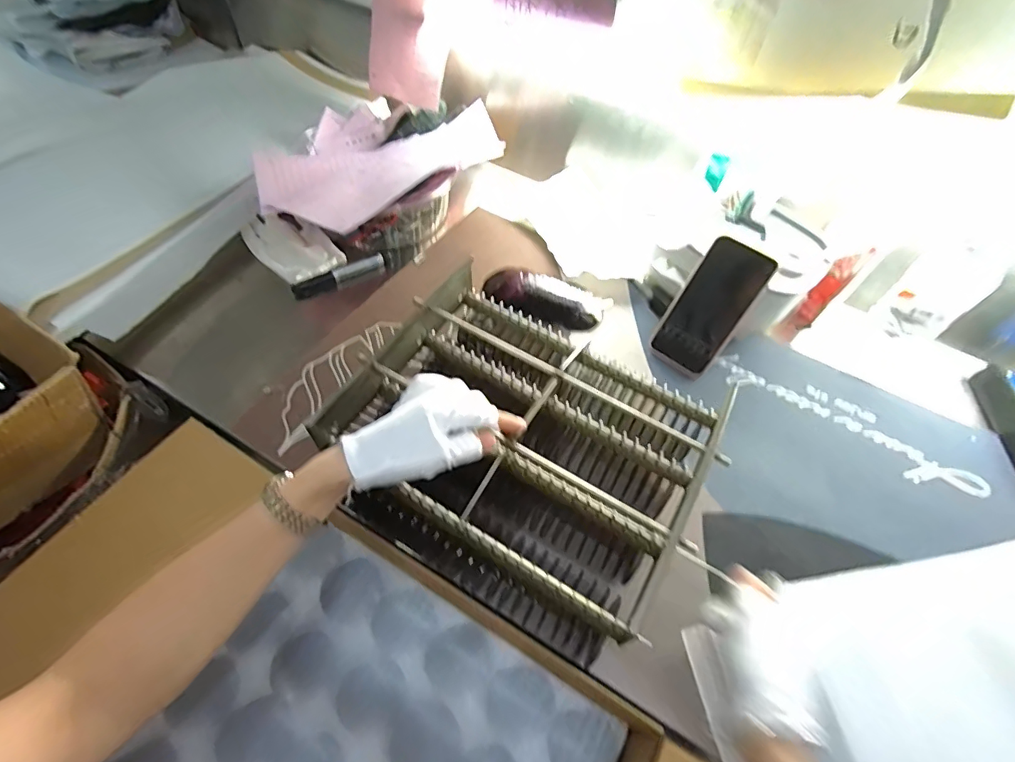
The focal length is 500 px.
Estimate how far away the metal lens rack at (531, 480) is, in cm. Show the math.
Edge pixels: (347, 382), (693, 553)
Actual size ≈ 37.0 cm
Size in pixels = √((693 - 347)² + (553 - 382)²) = 386 px
Distance from the camera = focal length · actual size / size in pixels = 500 · 37.0 / 386 = 47.9 cm
